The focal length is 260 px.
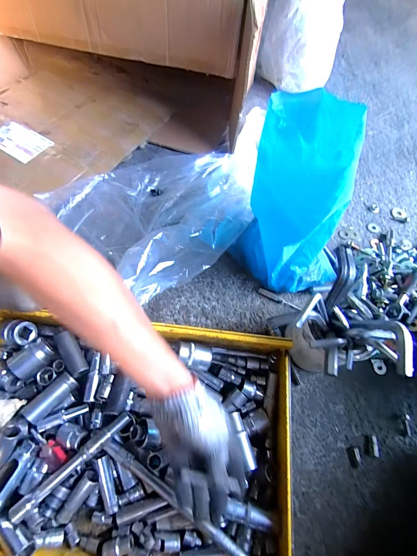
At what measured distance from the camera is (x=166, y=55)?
0.638 meters

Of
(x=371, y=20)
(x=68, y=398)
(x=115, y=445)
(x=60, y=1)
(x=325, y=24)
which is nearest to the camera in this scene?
(x=115, y=445)

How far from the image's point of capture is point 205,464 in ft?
1.038

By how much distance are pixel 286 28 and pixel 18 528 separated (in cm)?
121.4

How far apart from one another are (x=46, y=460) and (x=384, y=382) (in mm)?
578

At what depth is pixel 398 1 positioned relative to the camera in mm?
1149

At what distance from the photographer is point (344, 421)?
0.454 meters

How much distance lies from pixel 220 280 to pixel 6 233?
1.328 feet

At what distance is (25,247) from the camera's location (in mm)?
217

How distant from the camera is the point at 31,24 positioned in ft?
2.378

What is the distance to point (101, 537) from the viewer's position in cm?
37.1

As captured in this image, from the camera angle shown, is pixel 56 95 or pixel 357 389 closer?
pixel 357 389

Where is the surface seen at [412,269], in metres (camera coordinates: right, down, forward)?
(0.436, -0.017, 0.571)

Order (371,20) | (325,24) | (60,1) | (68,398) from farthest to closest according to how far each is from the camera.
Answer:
(371,20)
(325,24)
(60,1)
(68,398)

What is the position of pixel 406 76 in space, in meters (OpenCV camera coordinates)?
(0.677, -0.693, 0.928)

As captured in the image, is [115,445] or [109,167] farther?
[109,167]

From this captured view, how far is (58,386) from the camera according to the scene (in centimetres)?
41.3

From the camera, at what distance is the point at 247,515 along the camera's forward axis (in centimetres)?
36.0

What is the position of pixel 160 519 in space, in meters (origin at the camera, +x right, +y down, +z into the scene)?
(-0.070, 0.350, 0.374)

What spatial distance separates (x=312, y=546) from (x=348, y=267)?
0.405m

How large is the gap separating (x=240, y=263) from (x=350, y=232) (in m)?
0.282

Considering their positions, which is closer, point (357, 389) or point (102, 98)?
point (357, 389)

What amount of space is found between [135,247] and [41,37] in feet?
2.372
